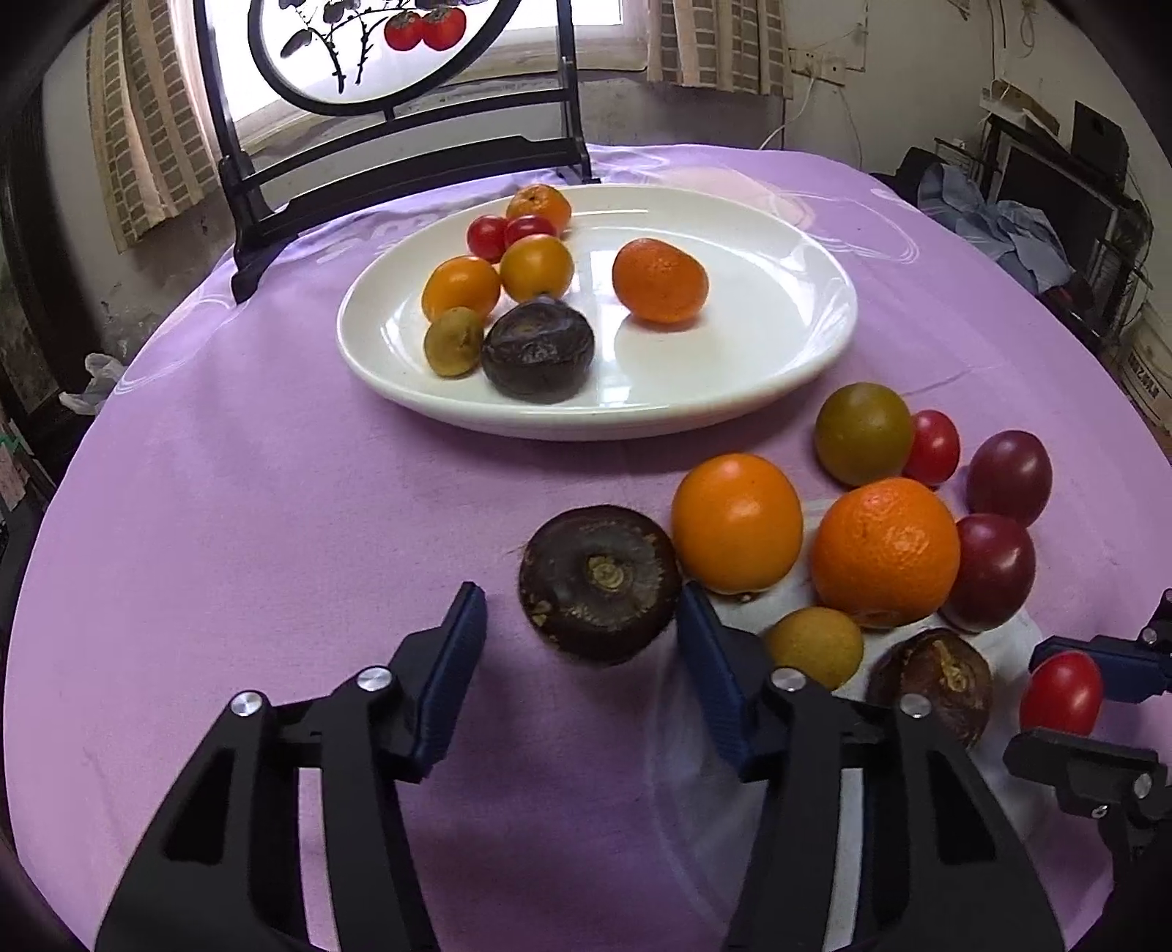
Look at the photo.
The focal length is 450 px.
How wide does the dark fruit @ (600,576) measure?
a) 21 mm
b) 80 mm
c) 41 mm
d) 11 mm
c) 41 mm
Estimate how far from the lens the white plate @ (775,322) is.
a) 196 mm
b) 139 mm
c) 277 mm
a) 196 mm
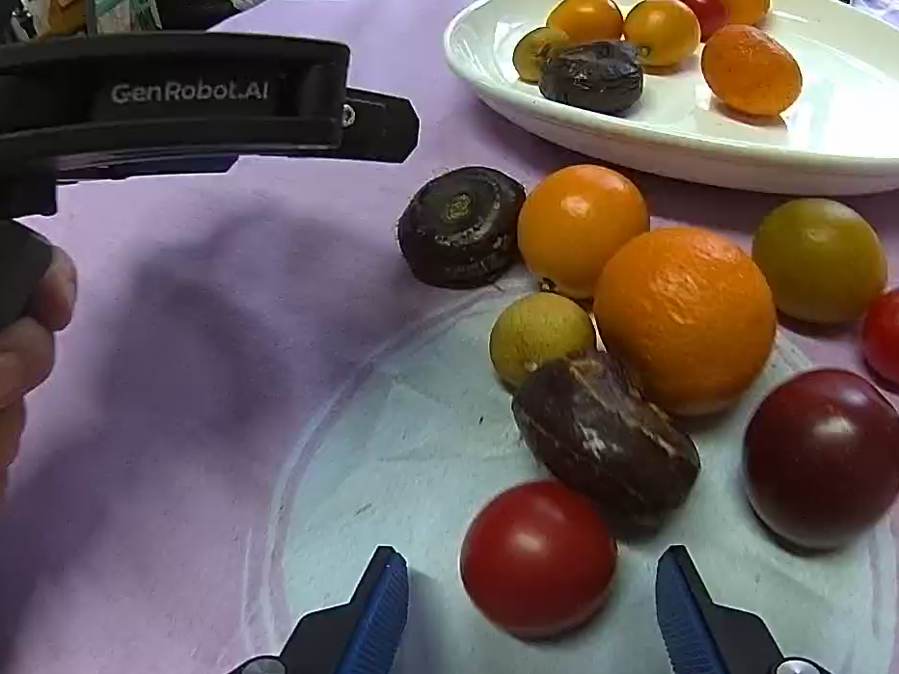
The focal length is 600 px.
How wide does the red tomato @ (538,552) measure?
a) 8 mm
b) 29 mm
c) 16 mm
b) 29 mm
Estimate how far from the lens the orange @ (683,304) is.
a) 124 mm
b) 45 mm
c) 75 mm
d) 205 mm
a) 124 mm
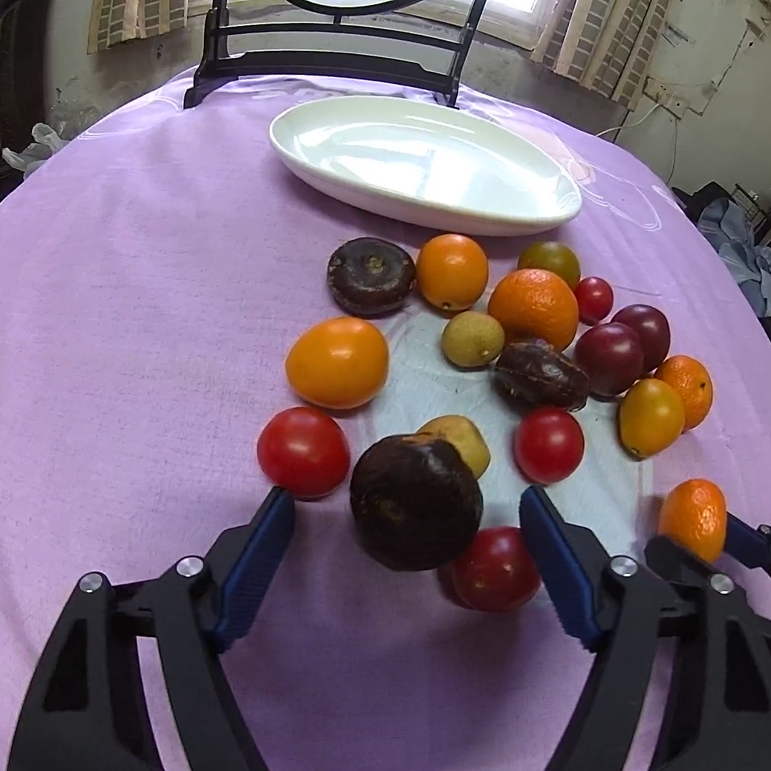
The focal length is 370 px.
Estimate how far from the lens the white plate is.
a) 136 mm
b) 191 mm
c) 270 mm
c) 270 mm
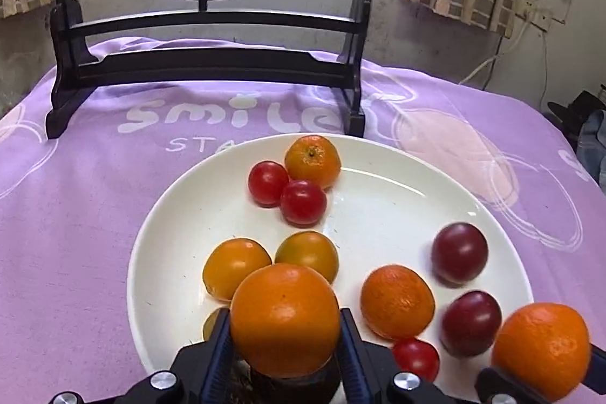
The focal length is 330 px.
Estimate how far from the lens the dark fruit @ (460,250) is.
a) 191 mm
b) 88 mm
a) 191 mm
